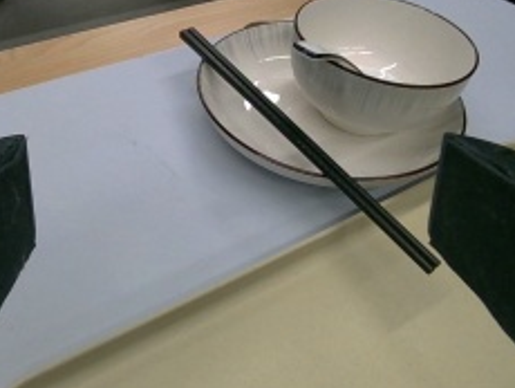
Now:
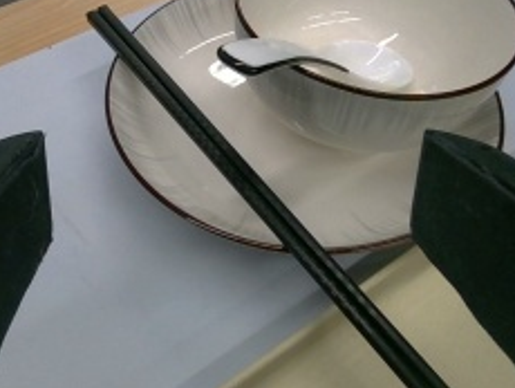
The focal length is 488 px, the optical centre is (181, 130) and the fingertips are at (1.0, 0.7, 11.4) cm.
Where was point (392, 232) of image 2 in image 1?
[394, 177]
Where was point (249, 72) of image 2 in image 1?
[312, 56]
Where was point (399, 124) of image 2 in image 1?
[397, 106]
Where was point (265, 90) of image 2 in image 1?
[311, 86]
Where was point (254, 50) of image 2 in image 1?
[313, 46]
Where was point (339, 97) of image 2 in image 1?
[361, 86]
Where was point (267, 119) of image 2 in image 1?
[309, 110]
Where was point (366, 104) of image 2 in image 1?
[377, 90]
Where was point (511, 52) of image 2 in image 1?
[469, 69]
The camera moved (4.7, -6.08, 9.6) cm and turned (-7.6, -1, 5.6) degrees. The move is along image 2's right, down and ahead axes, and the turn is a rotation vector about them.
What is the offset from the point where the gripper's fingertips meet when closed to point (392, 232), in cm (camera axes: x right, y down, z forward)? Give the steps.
In image 1: (394, 177)
Lens distortion: small
With the camera's turn undone = (394, 177) rotated by (7.6, 1, -5.6) degrees = (404, 91)
Parallax in y = 91 - 232 = -141 px
Pixels from centre = 91 - 130 = -39 px
Depth = (focal length × move down - pixels from centre × move ahead) / parallax = (488 × (-6.08) - (-39) × 9.6) / (-141) = (-2967.04 - (-374.4)) / (-141) = -2592.64 / (-141) = 18.4 cm
Right of the camera = (x - centre x) × depth / focal length = (392 - 181) × 18.4 / 488 = 8.0 cm
Down from the camera = (y - centre y) × depth / focal length = (232 - 130) × 18.4 / 488 = 3.8 cm
From the fingertips = (right, down, depth) - fingertips = (8.0, 3.8, 18.4) - (1.0, 0.7, 11.4) = (7.0, 3.1, 7.0) cm
Is that point where the fingertips would close? no
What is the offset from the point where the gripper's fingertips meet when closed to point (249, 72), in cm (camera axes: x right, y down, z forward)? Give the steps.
In image 1: (312, 56)
Lens distortion: small
With the camera's turn undone = (312, 56) rotated by (7.6, 1, -5.6) degrees = (314, -26)
Parallax in y = -26 - 72 = -98 px
Pixels from centre = -26 - 130 = -156 px
Depth = (focal length × move down - pixels from centre × move ahead) / parallax = (488 × (-6.08) - (-156) × 9.6) / (-98) = (-2967.04 - (-1497.6)) / (-98) = -1469.44 / (-98) = 15.0 cm
Right of the camera = (x - centre x) × depth / focal length = (249 - 181) × 15.0 / 488 = 2.1 cm
Down from the camera = (y - centre y) × depth / focal length = (72 - 130) × 15.0 / 488 = -1.8 cm
From the fingertips = (right, down, depth) - fingertips = (2.1, -1.8, 15.0) - (1.0, 0.7, 11.4) = (1.1, -2.5, 3.6) cm
Is that point where the fingertips would close? no
